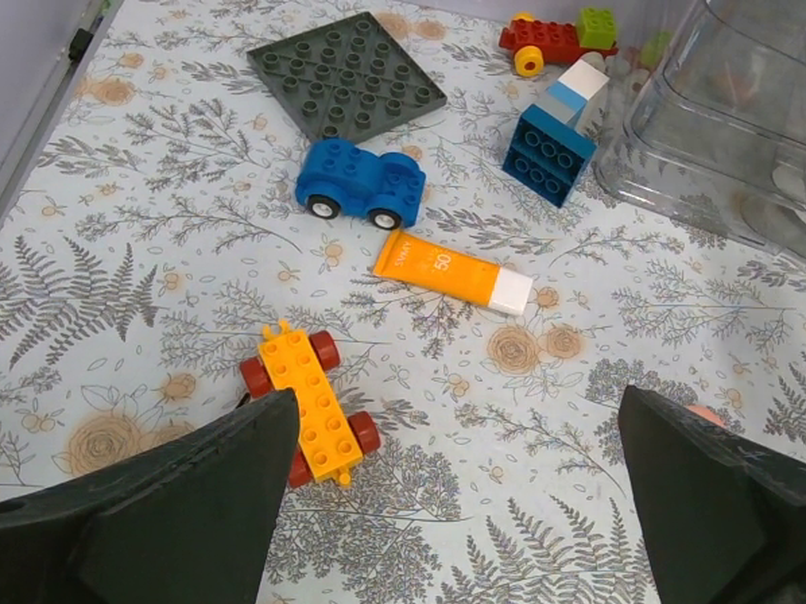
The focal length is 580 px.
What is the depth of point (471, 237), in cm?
47.3
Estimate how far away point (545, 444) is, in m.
0.409
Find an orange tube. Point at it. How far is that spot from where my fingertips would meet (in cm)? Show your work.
Where the fingertips would meet: at (456, 403), depth ≈ 14.9 cm
Orange tube: at (421, 263), depth ≈ 43.6 cm
Ahead = object depth - fingertip depth = 43.6 - 14.9 = 28.7 cm
Right of the fingertips ≈ -3.1 cm
Down from the fingertips ≈ -6.9 cm
Total distance = sqrt(ahead^2 + right^2 + down^2) = sqrt(28.7^2 + (-3.1)^2 + (-6.9)^2) = 29.7 cm
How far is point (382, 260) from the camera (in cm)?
44.0
